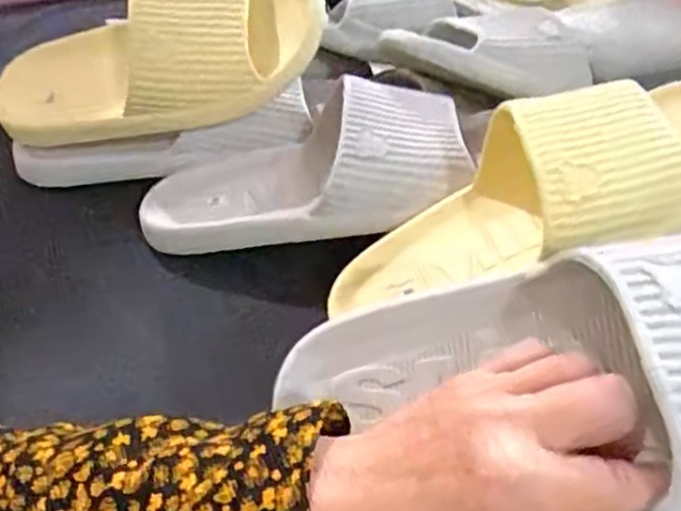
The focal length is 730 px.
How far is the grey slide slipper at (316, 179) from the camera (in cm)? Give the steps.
Edge pixels: (172, 254), (448, 97)
Actual size across the line of sight ≈ 22.0 cm
Size in the image = √((448 − 172)² + (254 − 97)²) = 318 px
Distance from the camera = focal length × actual size ÷ size in the image = 730 × 22.0 ÷ 318 = 50.5 cm
